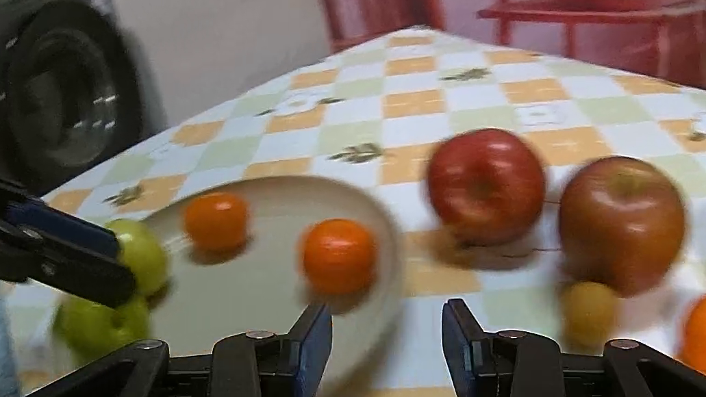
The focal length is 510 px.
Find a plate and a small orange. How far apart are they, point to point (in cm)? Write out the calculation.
Plate: pixel (256, 289), depth ≈ 27.0 cm
Small orange: pixel (335, 249), depth ≈ 23.7 cm
Offset in the image plane ≈ 5.4 cm
Depth offset = 27.0 − 23.7 = 3.3 cm
Straight-line distance = √(offset in the image plane² + depth offset²) = √(5.4² + 3.3²) = 6.3 cm
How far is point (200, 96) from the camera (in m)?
1.33
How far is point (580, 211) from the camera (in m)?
0.21
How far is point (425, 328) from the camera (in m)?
0.23
